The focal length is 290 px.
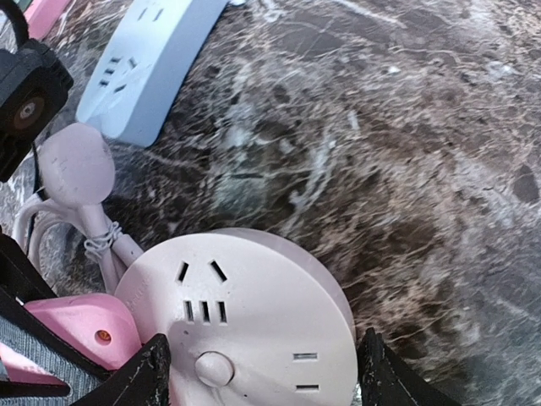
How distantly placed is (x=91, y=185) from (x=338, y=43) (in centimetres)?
12.5

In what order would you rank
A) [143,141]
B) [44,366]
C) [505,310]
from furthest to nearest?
[143,141] > [505,310] > [44,366]

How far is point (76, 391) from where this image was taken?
0.219 feet

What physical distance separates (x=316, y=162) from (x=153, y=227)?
0.09 m

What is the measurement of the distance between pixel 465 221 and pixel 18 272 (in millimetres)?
183

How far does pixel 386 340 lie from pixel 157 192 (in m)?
0.13

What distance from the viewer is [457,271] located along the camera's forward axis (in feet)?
0.32

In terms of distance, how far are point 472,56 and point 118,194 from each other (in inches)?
7.64

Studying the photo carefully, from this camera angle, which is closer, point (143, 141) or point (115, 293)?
point (115, 293)

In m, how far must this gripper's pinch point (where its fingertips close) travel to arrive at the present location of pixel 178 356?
0.03

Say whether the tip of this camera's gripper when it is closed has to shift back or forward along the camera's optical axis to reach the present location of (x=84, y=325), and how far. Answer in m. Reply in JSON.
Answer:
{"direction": "back", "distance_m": 0.017}

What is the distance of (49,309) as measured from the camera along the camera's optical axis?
7.4cm

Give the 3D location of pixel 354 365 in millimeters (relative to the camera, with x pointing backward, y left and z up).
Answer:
(-79, -29, -51)

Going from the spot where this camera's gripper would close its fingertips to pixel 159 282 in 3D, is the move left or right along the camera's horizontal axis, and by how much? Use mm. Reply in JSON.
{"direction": "left", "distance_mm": 37}

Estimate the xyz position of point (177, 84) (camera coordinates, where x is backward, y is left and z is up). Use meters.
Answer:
(-0.133, 0.043, 0.060)

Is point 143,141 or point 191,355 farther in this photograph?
point 143,141

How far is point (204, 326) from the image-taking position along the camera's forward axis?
0.09 metres

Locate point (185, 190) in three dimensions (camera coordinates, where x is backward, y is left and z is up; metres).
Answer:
(-0.134, 0.036, 0.006)

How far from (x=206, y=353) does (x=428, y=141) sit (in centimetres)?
11.8

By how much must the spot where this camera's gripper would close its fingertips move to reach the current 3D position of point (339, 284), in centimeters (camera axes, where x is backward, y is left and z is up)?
(-1.7, -3.0, 1.9)

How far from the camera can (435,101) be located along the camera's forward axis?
10.4cm

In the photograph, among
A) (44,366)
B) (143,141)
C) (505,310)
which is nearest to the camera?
(44,366)

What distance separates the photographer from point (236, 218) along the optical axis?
0.12 metres

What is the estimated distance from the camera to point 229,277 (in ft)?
0.29

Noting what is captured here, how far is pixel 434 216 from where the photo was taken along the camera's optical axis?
102mm

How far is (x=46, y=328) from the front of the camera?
71mm

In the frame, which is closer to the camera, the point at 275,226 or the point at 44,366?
the point at 44,366
